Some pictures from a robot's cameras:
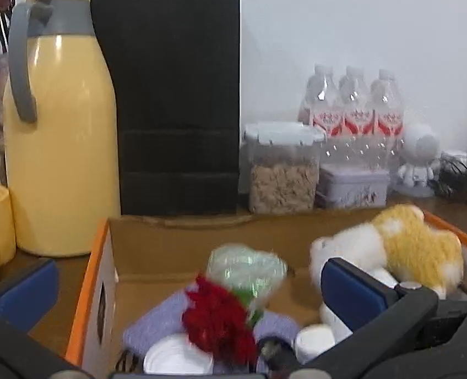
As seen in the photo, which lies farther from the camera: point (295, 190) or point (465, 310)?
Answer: point (295, 190)
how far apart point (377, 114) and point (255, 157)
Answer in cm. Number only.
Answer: 25.6
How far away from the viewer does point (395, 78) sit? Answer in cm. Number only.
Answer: 71.3
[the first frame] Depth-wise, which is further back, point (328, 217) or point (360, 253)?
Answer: point (328, 217)
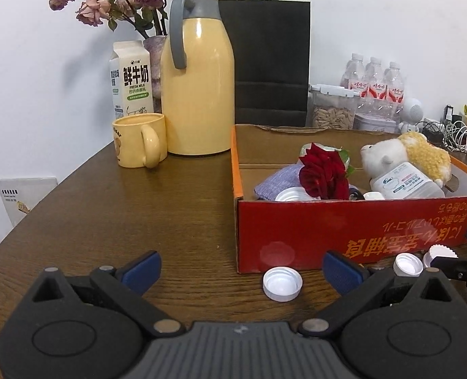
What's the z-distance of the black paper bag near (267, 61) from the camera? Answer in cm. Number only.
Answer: 49.9
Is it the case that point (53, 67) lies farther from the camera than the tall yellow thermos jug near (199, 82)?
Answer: yes
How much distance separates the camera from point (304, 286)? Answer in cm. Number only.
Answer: 18.3
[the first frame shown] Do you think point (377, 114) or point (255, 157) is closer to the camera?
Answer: point (255, 157)
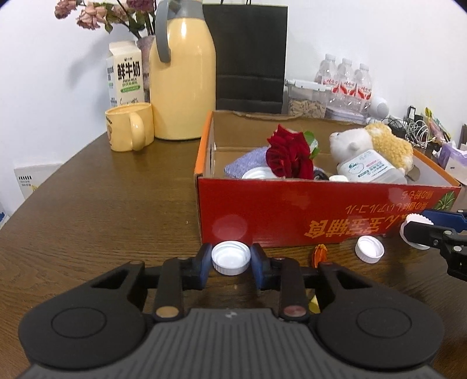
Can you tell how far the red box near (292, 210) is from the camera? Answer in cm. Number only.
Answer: 15.6
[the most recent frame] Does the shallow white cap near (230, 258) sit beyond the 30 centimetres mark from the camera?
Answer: no
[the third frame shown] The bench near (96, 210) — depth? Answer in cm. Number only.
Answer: 21.9
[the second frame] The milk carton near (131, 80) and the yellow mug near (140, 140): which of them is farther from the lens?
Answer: milk carton
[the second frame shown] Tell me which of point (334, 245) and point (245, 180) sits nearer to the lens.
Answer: point (334, 245)
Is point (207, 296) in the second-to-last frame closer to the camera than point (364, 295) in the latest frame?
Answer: no
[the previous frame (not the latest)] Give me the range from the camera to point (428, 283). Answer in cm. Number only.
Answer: 7.1
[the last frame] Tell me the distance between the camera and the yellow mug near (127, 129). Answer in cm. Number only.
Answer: 33.9
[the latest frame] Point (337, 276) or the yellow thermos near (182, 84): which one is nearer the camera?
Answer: point (337, 276)
